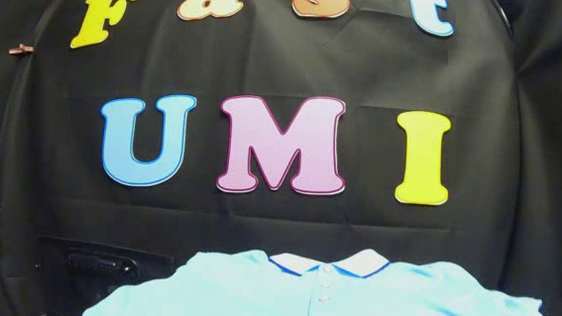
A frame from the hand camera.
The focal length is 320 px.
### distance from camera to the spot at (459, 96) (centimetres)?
I'd say 86.0 cm.

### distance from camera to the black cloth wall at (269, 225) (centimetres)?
I'd say 87.1 cm.

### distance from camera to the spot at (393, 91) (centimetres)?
I'd say 89.3 cm.

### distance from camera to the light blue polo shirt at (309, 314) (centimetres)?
I'd say 24.7 cm.

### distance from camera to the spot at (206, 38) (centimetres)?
I'd say 98.1 cm.

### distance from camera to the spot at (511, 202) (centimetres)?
I'd say 78.2 cm.

